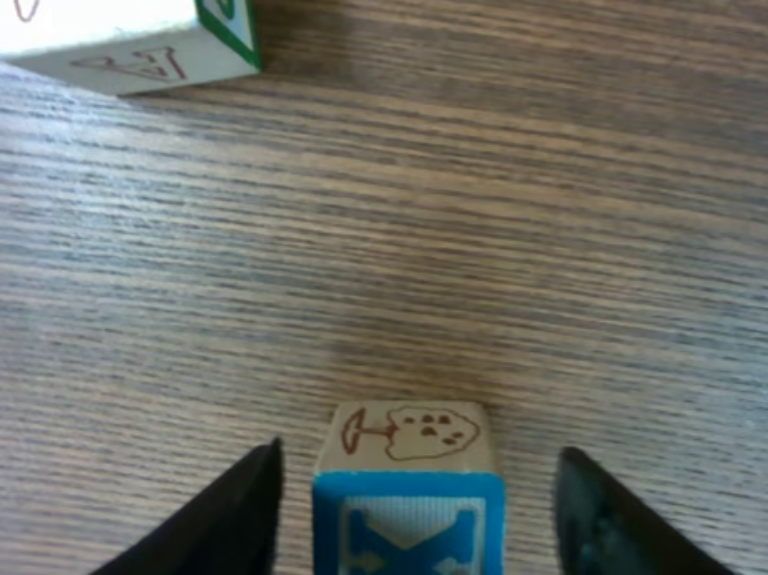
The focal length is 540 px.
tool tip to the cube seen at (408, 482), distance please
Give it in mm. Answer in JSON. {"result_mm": 15}
